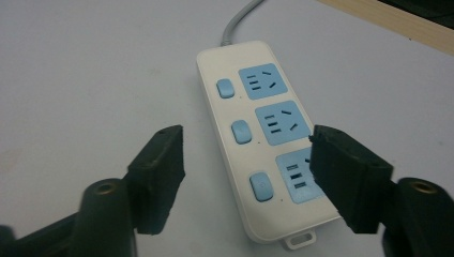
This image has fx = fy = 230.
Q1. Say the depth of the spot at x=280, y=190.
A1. The spot at x=280, y=190 sits about 6.0 inches away.

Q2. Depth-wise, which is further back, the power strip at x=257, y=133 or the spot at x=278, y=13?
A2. I think the spot at x=278, y=13.

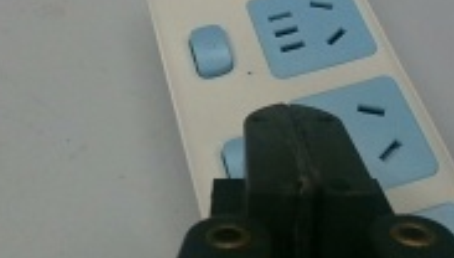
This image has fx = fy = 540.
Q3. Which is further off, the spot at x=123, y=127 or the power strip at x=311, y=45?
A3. The spot at x=123, y=127 sits farther back.

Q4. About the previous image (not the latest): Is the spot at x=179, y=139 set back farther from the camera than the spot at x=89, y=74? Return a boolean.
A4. false

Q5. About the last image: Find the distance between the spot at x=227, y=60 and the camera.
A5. 6.5 inches.

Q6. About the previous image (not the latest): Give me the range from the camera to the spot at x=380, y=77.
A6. Depth: 9.6 inches.

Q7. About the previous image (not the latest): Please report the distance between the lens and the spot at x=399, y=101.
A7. About 9.0 inches from the camera.

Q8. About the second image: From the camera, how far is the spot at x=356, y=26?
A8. The spot at x=356, y=26 sits about 6.7 inches away.

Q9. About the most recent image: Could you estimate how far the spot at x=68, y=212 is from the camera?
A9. Close to 7.1 inches.

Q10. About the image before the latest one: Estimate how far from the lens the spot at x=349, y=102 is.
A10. 8.9 inches from the camera.

